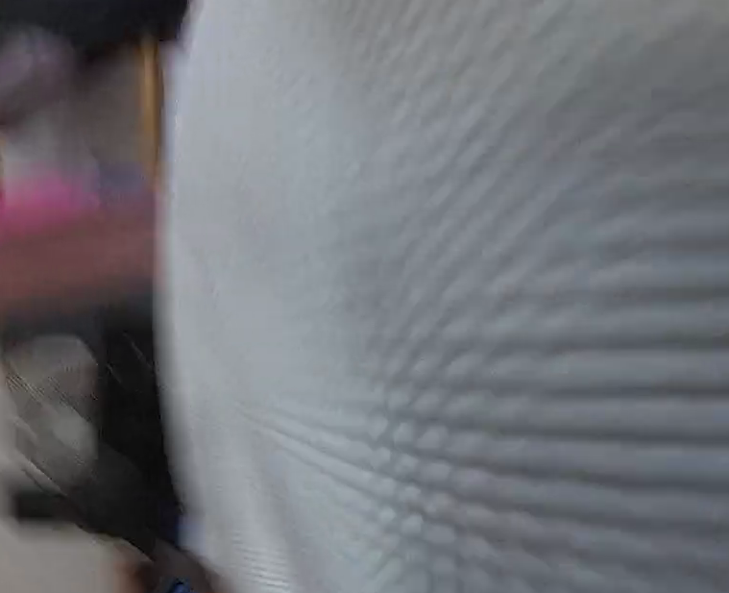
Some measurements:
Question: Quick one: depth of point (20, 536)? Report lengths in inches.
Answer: Approximately 53.8 in.

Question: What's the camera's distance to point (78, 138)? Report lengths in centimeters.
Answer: 159.2 cm, roughly.

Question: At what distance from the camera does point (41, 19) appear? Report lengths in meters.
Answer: About 1.383 m from the camera.

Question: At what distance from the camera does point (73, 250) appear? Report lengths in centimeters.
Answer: Depth: 138.5 cm.

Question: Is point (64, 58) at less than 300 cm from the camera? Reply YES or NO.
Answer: YES

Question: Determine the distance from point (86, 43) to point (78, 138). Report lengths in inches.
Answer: Roughly 11.5 in.

